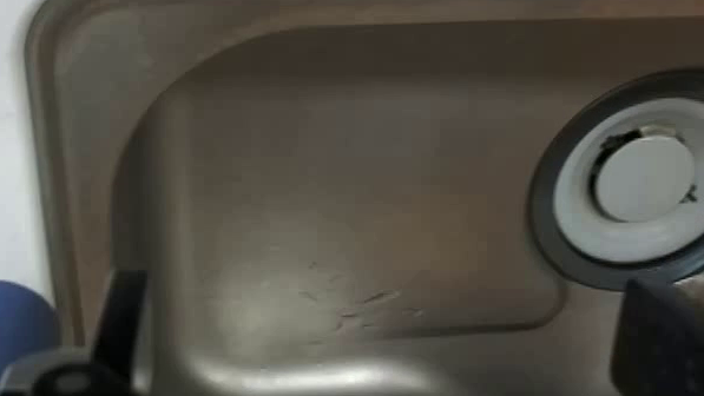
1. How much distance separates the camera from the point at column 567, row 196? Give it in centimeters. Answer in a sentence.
In this image, the depth of the point at column 567, row 196 is roughly 69.8 centimeters.
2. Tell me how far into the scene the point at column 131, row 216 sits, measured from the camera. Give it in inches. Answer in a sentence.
From the viewpoint of this photo, the point at column 131, row 216 is 21.4 inches away.
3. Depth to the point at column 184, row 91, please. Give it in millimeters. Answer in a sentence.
Seen from the camera, the point at column 184, row 91 lies at a depth of 555 millimeters.
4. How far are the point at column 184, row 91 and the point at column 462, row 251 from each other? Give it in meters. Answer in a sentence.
From the point at column 184, row 91 to the point at column 462, row 251 it is 0.257 meters.
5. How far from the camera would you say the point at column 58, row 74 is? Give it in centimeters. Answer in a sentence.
The estimated depth of the point at column 58, row 74 from the camera is 35.8 centimeters.
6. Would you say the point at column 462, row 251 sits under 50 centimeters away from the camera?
No.
